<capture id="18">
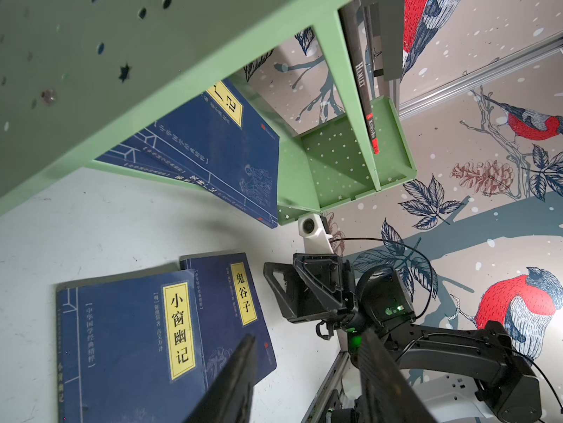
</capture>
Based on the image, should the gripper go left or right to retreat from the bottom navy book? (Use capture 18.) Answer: right
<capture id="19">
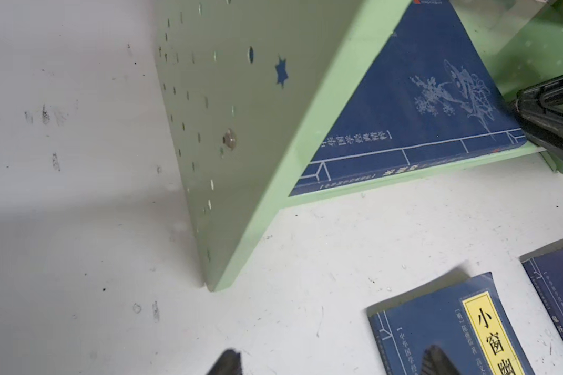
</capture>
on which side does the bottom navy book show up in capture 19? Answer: right
